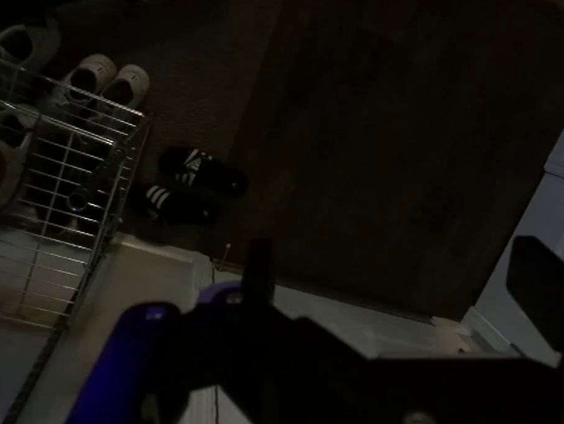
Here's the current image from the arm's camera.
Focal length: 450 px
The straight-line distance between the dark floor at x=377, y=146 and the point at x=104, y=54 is 0.90 m.
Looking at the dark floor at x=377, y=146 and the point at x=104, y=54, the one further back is the dark floor at x=377, y=146.
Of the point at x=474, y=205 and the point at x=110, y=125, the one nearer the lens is the point at x=110, y=125.
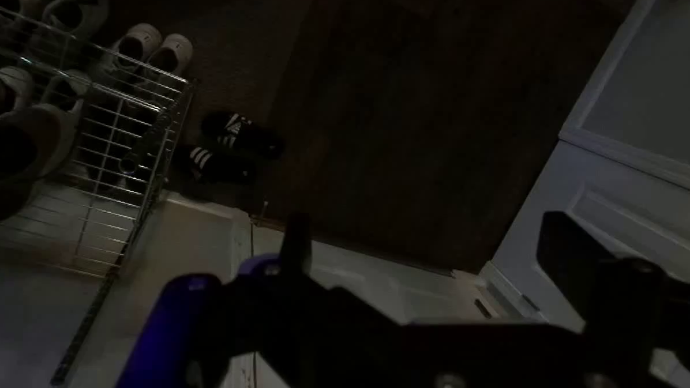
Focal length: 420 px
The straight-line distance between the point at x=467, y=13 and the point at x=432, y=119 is 0.39 m.
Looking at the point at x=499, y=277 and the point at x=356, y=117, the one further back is the point at x=499, y=277.
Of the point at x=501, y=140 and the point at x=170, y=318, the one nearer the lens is the point at x=170, y=318.
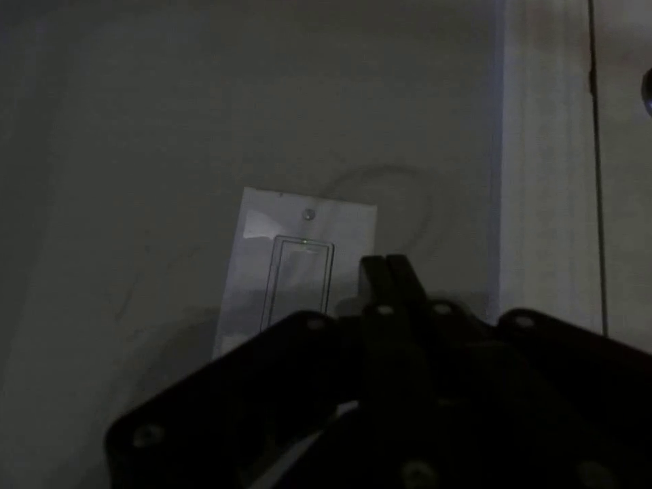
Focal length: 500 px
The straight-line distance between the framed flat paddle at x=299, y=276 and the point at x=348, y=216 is 0.05 m.
